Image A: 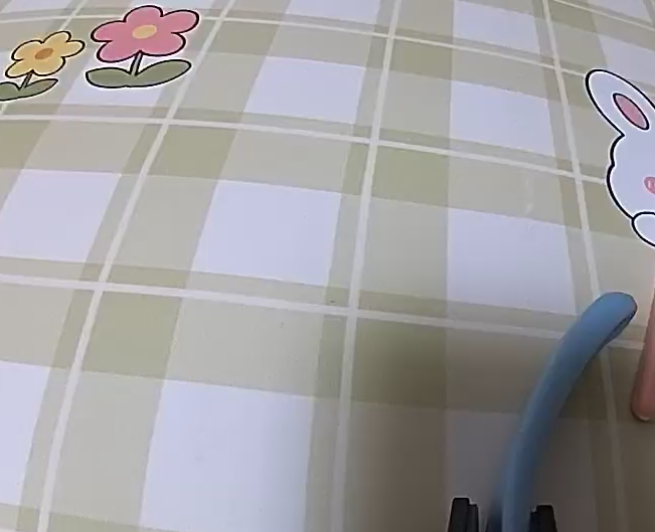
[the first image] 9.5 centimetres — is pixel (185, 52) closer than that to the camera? no
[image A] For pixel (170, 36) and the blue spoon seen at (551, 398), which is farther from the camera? pixel (170, 36)
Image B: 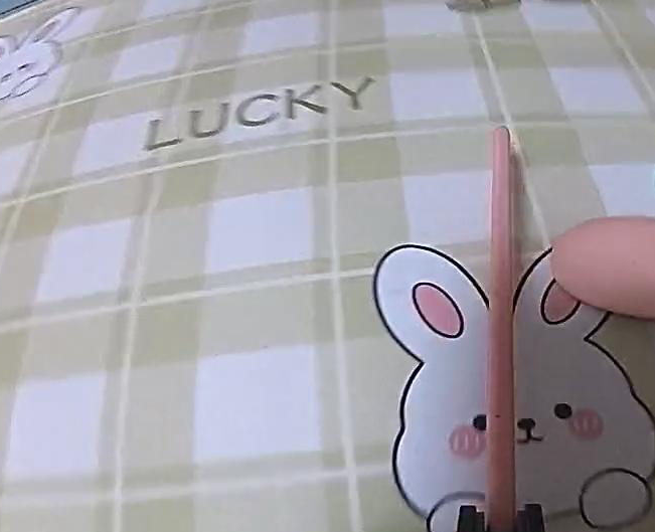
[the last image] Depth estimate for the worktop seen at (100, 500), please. roughly 16 centimetres
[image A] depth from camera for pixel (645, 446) roughly 13 centimetres
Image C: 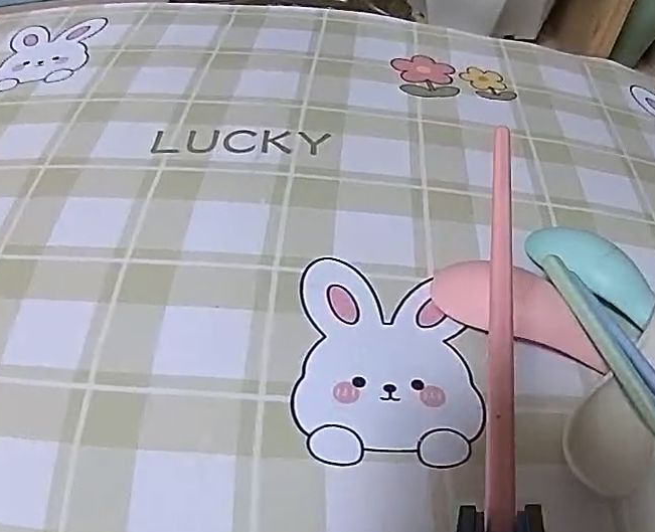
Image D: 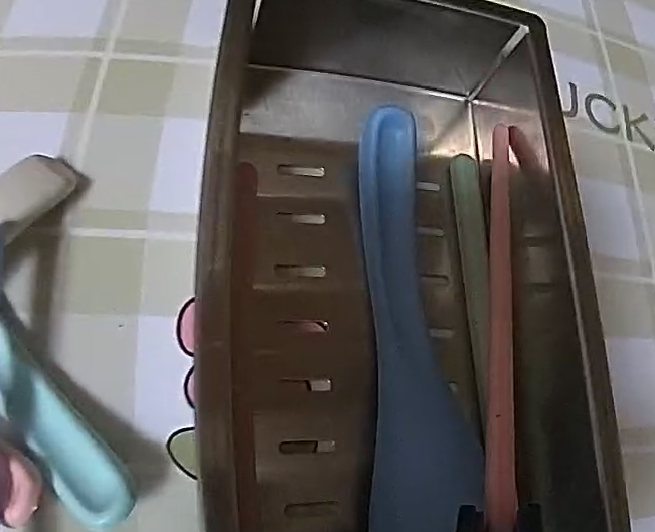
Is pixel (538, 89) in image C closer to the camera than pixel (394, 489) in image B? no
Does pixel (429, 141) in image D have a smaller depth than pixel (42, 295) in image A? no
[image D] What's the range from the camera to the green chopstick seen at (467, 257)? roughly 18 centimetres
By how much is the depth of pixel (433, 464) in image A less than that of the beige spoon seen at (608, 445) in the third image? 8 centimetres
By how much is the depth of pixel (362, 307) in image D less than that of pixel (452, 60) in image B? 8 centimetres
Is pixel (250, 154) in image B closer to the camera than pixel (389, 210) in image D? no
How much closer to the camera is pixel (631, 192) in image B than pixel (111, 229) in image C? 8 centimetres
